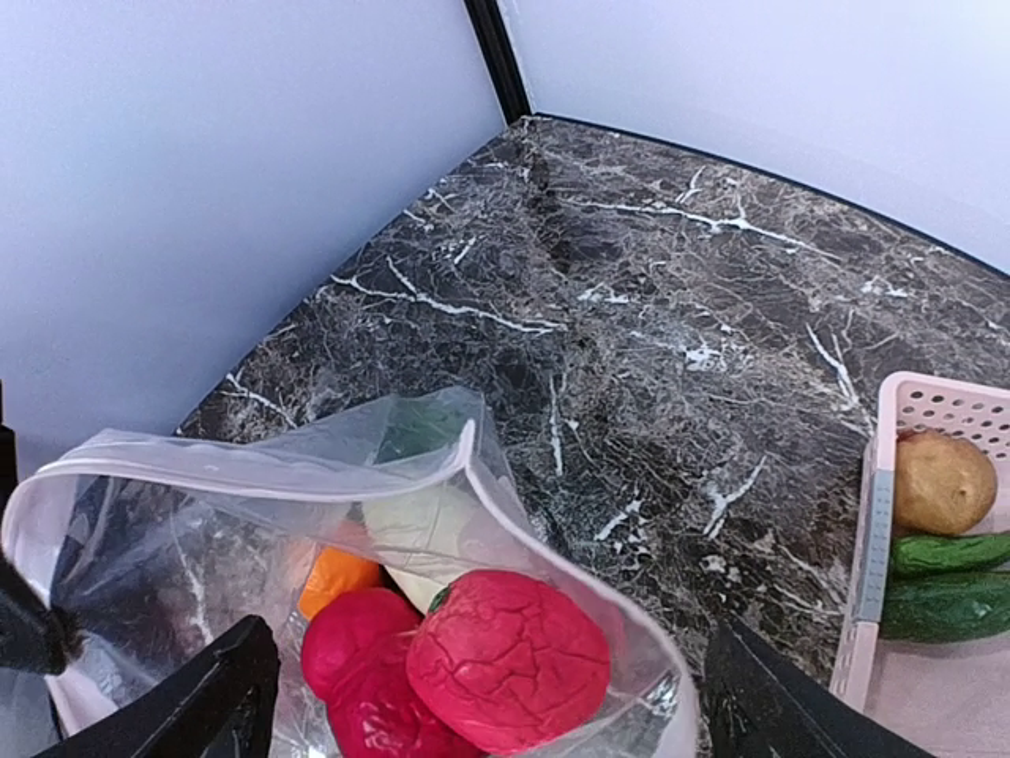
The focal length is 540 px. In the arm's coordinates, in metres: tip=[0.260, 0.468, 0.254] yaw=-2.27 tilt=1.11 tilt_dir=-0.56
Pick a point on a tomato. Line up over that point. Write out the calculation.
Tomato: pixel (508, 654)
Spot straight below the gripper: (563, 685)
Gap right in the picture ≈ -0.016 m
Gap up in the picture ≈ 0.011 m
Picture right, in the arm's axes = (cos(yaw), sin(yaw)) = (cos(-2.27), sin(-2.27)) = (-0.644, -0.765)
Picture up, in the arm's axes = (-sin(yaw), cos(yaw)) = (0.765, -0.644)
Move = gap right × picture right + gap up × picture up = -0.016 × (-0.644, -0.765) + 0.011 × (0.765, -0.644) = (0.019, 0.005) m
New position = tip + move = (0.260, 0.468) + (0.019, 0.005) = (0.279, 0.473) m
Length of the move = √(0.019² + 0.005²) = 0.01965 m
Already lined up (within 0.02 m)? 0.01965 < 0.02, so yes
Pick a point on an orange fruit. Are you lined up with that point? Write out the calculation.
Orange fruit: pixel (335, 577)
Spot straight below the gripper: (563, 685)
Gap right in the picture ≈ -0.144 m
Gap up in the picture ≈ 0.070 m
Picture right, in the arm's axes = (cos(yaw), sin(yaw)) = (cos(-2.27), sin(-2.27)) = (-0.644, -0.765)
Picture up, in the arm's axes = (-sin(yaw), cos(yaw)) = (0.765, -0.644)
Move = gap right × picture right + gap up × picture up = -0.144 × (-0.644, -0.765) + 0.070 × (0.765, -0.644) = (0.146, 0.065) m
New position = tip + move = (0.260, 0.468) + (0.146, 0.065) = (0.406, 0.533) m
Length of the move = √(0.146² + 0.065²) = 0.160 m
Lined up (within 0.02 m)? 0.160 ≥ 0.02, so no
